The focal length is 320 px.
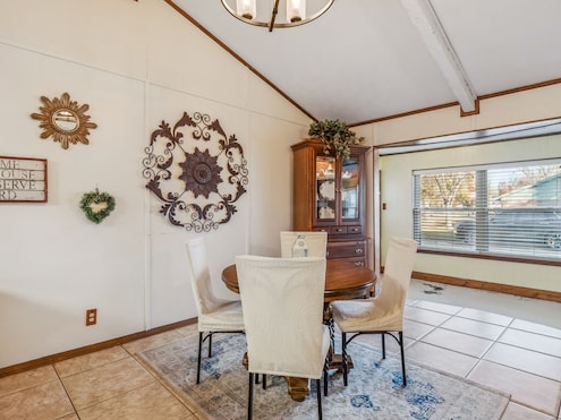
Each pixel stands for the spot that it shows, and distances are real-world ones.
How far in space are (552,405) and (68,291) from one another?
11.1ft

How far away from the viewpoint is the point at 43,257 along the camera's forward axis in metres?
2.34

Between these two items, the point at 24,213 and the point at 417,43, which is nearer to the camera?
the point at 24,213

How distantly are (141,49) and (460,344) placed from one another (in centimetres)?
381

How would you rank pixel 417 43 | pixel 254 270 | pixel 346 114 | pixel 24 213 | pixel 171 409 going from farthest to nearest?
pixel 346 114
pixel 417 43
pixel 24 213
pixel 171 409
pixel 254 270

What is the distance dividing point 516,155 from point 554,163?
0.41 meters

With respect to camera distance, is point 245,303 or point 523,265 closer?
point 245,303

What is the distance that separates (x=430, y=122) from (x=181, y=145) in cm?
272

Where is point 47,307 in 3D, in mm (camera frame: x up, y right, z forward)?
(-735, -1762, 2364)

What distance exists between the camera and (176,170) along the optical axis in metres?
3.02

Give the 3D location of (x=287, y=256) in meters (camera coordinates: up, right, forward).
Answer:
(-0.44, 0.06, 3.03)

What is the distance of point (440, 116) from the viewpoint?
3585 millimetres

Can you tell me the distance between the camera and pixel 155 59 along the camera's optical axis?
2902 millimetres

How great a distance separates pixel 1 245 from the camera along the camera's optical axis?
2180mm

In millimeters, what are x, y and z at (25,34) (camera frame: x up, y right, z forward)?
(1262, -1836, 2272)

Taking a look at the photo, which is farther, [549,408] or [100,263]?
[100,263]

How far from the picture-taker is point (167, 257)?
117 inches

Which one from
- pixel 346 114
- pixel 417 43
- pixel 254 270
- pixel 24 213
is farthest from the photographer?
pixel 346 114

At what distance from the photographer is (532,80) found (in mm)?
2988

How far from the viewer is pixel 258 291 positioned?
1593 mm

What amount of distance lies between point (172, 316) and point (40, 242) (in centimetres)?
129

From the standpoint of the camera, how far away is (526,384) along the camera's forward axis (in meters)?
2.20

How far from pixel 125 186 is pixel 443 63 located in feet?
9.68
